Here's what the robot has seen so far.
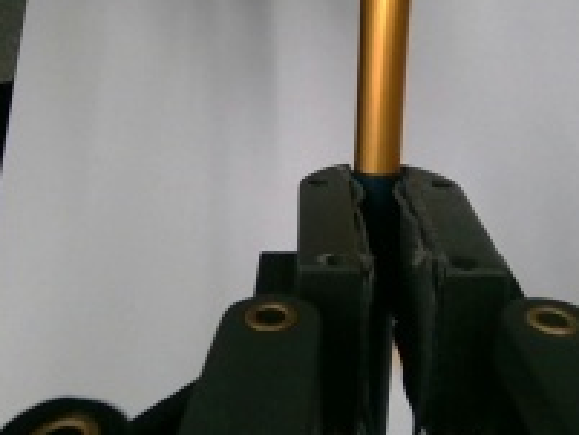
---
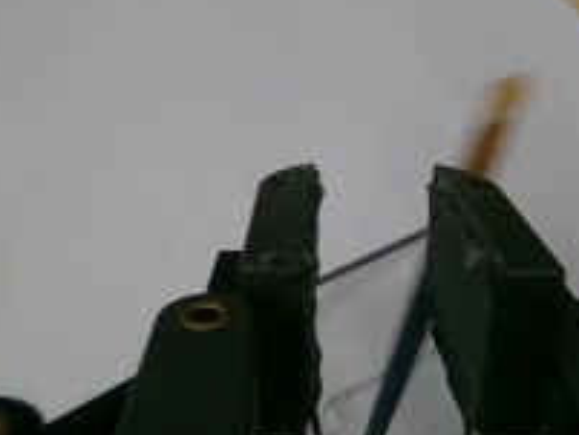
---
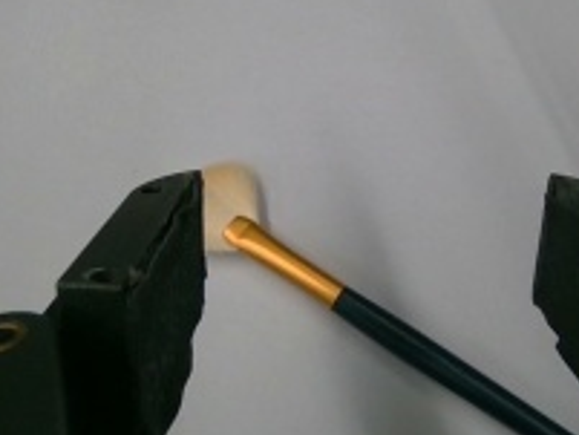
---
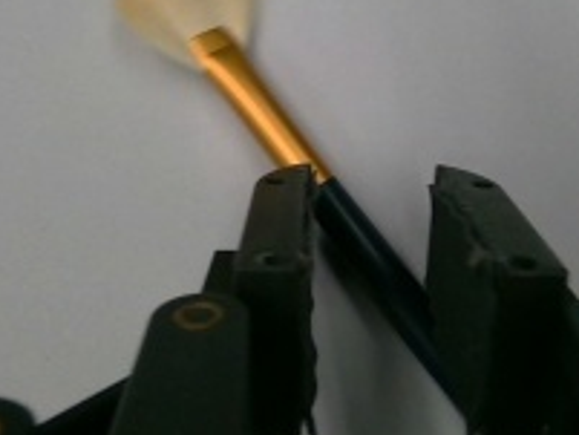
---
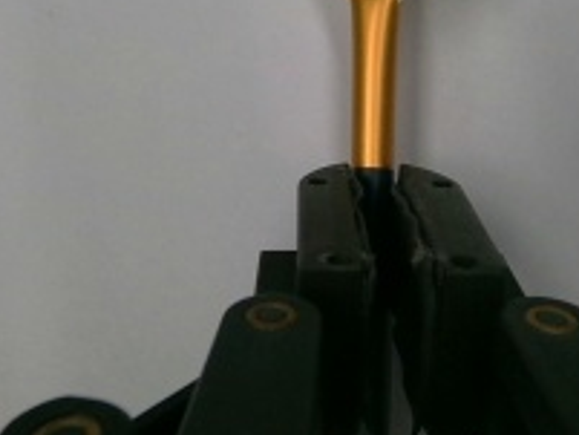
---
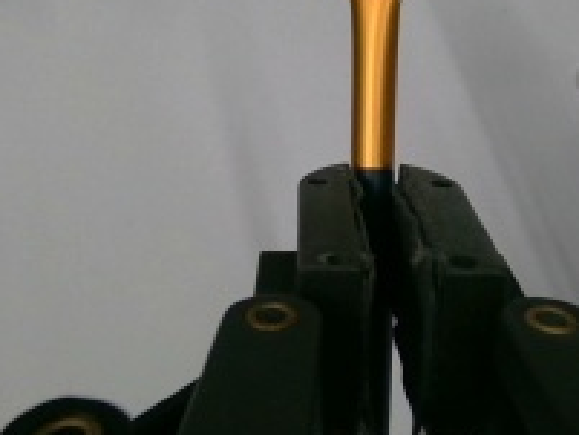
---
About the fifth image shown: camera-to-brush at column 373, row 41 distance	9.3 centimeters
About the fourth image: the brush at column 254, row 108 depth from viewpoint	11.2 centimeters
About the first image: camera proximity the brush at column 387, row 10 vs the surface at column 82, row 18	The brush at column 387, row 10
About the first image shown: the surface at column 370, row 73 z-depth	9.3 centimeters
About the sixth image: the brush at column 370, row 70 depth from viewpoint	8.9 centimeters
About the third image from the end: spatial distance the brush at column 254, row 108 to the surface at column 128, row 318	4.3 centimeters
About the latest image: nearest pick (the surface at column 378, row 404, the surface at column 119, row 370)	The surface at column 378, row 404
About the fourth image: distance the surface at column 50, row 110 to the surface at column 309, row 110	4.8 centimeters
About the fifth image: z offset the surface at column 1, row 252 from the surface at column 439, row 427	5.1 centimeters
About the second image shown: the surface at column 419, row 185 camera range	26.3 centimeters
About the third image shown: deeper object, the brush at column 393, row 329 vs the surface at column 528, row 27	The surface at column 528, row 27
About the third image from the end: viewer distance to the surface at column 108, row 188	11.4 centimeters
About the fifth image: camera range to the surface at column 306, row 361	6.2 centimeters
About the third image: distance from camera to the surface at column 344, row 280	16.6 centimeters
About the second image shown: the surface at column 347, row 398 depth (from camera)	22.5 centimeters
